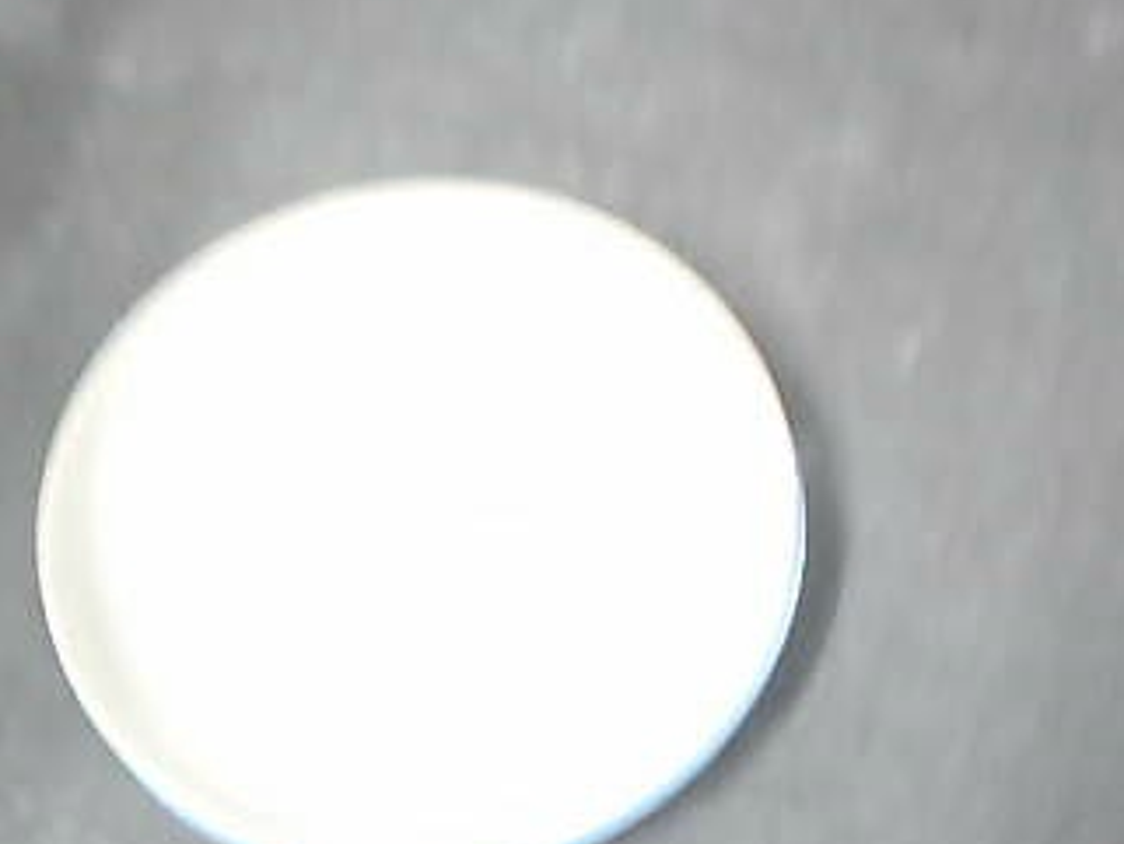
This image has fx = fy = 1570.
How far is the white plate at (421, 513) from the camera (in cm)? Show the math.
Actual size ≈ 21.0 cm
Edge pixels: (40, 534), (800, 534)
Size in pixels = 800 - 40 = 760 px
Distance = focal length · actual size / size in pixels = 1570 · 21.0 / 760 = 43.4 cm
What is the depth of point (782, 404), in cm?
45.2
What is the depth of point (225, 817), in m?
0.408
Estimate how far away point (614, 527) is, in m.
0.436
